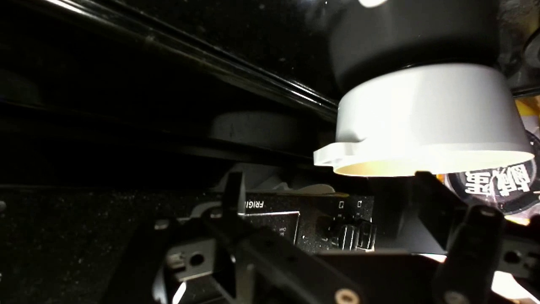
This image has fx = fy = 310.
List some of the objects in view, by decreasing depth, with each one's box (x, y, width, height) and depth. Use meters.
1. plastic food package: [438, 96, 102, 129]; 0.530 m
2. white pot: [314, 63, 220, 113]; 0.334 m

